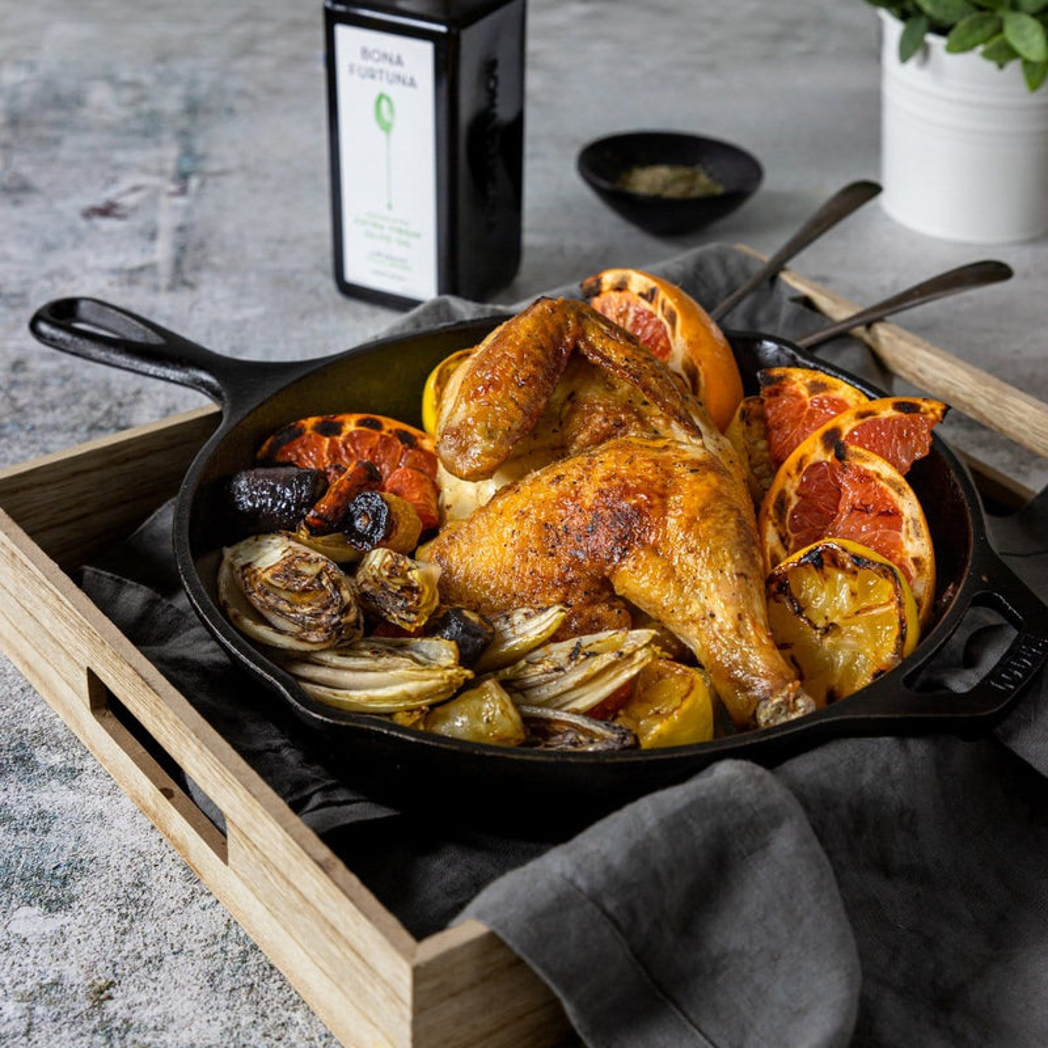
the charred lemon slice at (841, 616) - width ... 5.0 cm.
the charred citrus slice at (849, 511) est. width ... 6.3 cm.
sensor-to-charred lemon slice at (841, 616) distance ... 72.3 cm.
